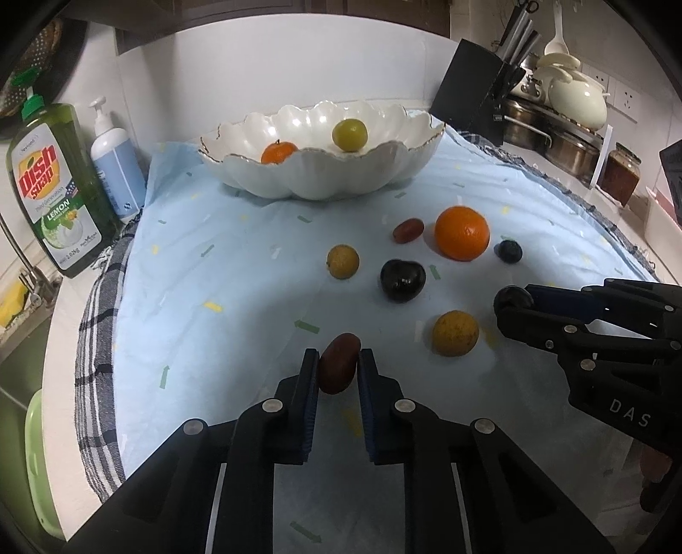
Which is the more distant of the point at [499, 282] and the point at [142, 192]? the point at [142, 192]
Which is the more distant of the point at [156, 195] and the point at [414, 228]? the point at [156, 195]
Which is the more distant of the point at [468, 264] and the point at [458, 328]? the point at [468, 264]
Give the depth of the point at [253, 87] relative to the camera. 29.9 cm
